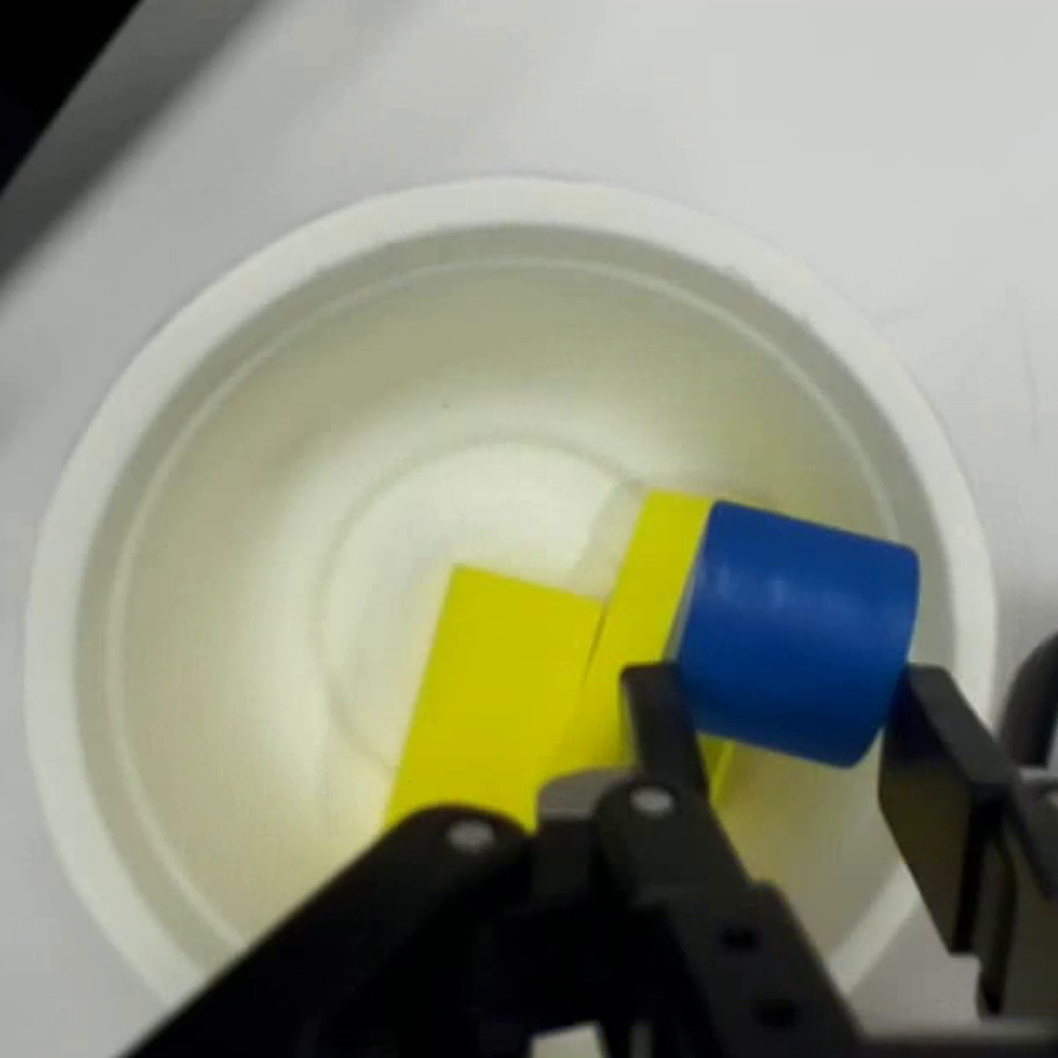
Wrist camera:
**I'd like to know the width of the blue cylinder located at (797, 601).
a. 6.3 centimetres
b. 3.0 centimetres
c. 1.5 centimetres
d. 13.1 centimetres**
b. 3.0 centimetres

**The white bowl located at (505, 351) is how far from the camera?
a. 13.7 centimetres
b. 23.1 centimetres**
b. 23.1 centimetres

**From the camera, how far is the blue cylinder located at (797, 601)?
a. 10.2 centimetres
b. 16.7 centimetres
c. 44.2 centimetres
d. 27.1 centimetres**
b. 16.7 centimetres

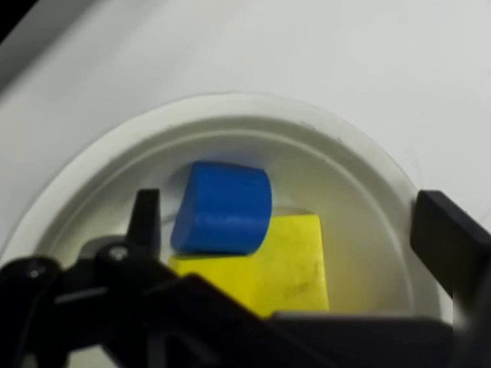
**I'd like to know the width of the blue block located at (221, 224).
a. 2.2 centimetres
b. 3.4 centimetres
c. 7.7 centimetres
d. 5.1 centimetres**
b. 3.4 centimetres

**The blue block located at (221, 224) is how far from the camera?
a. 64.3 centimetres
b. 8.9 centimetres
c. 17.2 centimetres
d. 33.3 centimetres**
c. 17.2 centimetres

